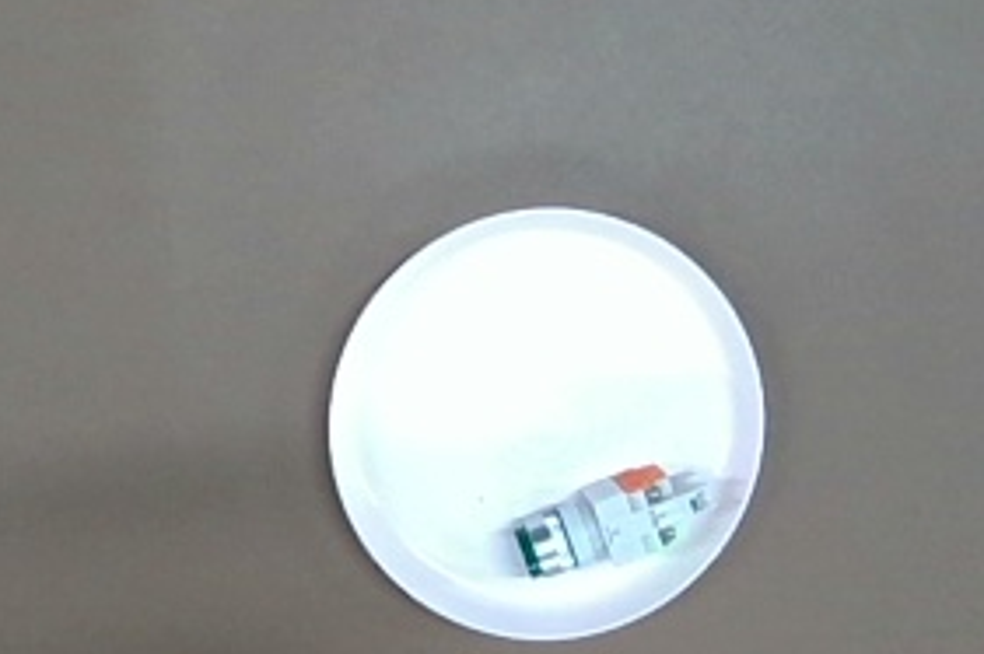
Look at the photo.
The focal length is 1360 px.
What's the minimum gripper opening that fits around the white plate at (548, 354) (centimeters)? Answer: 18.5
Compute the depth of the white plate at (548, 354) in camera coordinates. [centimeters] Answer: 58.4
